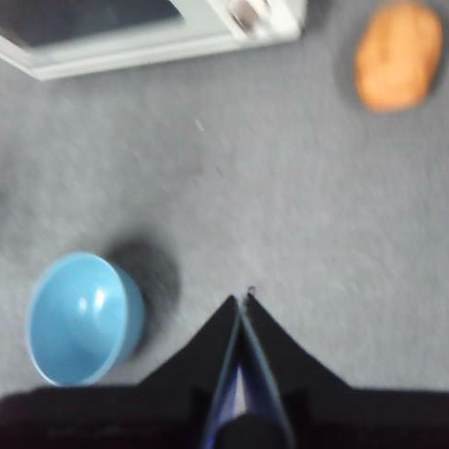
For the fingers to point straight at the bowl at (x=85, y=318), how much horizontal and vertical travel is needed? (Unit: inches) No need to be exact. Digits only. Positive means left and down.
[7, 7]

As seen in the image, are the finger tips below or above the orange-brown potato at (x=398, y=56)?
below

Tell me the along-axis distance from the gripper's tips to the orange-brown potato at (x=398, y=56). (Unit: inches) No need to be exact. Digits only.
9

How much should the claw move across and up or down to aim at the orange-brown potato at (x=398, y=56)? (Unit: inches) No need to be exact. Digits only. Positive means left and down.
[-5, -3]

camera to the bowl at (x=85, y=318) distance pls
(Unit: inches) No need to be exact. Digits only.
18

